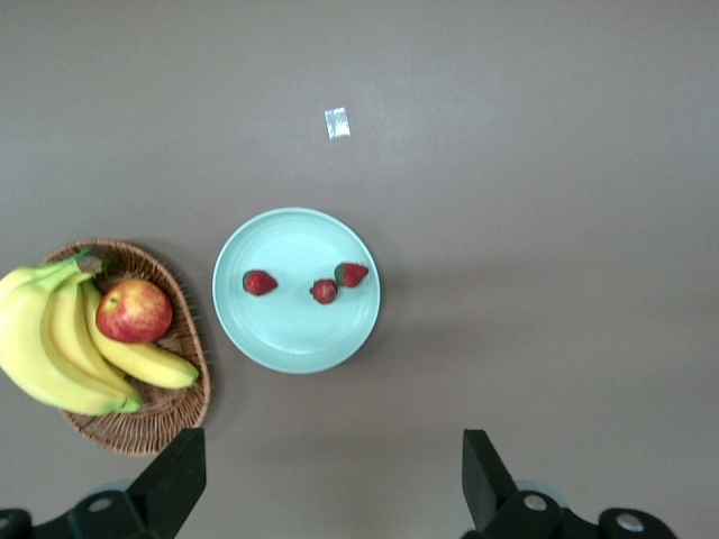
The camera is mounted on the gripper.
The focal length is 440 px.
- the spot at pixel (x=581, y=362) distance from lens: 53 centimeters.
- the spot at pixel (x=396, y=201) depth: 51 centimeters.
- sensor-to-spot at pixel (x=25, y=131) distance: 51 centimeters.
- the spot at pixel (x=102, y=366) z distance from camera: 50 centimeters.
- true distance the spot at pixel (x=249, y=261) to the spot at pixel (x=581, y=362): 42 centimeters.
- depth of the spot at pixel (x=349, y=92): 49 centimeters.
